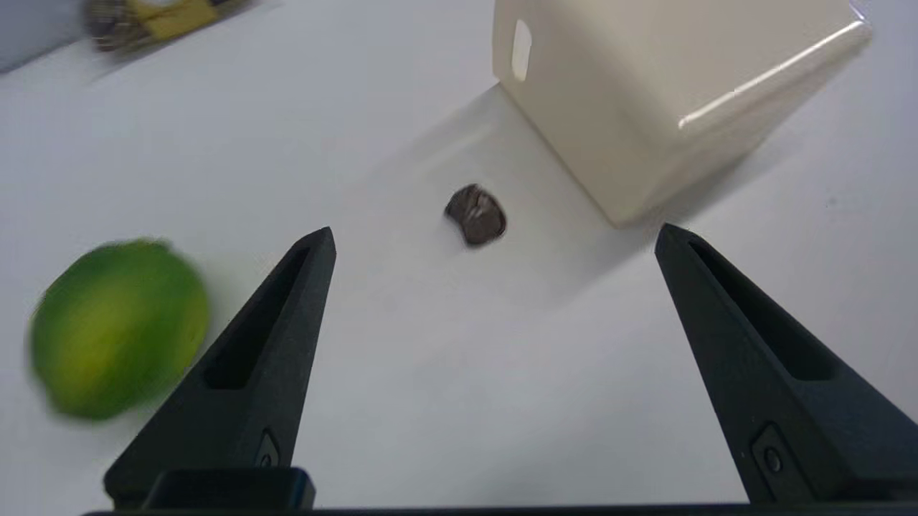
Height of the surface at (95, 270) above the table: 6.1 centimetres
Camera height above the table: 24.4 centimetres
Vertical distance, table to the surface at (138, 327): 5.3 centimetres
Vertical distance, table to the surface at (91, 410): 4.1 centimetres
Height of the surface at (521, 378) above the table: 0.0 centimetres
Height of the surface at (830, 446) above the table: 17.2 centimetres
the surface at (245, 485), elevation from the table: 17.9 centimetres
